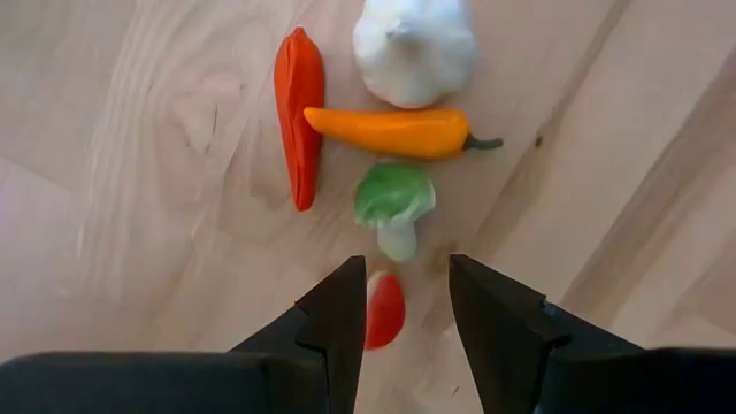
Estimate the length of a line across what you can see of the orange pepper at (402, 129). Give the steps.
Actual span ≈ 1.4 cm
Opposite edges: (402, 155), (403, 111)
Span in the image = √((403 − 402)² + (155 − 111)²) = 44 px
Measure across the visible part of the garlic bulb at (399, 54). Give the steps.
Actual span ≈ 3.7 cm
Opposite edges: (353, 54), (477, 54)
Span in the image = 477 − 353 = 124 px
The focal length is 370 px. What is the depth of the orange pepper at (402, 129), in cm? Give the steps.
Distance from the camera = focal length × actual span ÷ span in the image = 370 × 1.4 ÷ 44 = 11.8 cm
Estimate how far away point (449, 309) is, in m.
0.150
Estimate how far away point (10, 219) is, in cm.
13.3
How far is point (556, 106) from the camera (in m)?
0.130
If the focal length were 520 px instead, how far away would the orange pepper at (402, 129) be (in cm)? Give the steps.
Distance from the camera = focal length × actual span ÷ span in the image = 520 × 1.4 ÷ 44 = 16.5 cm
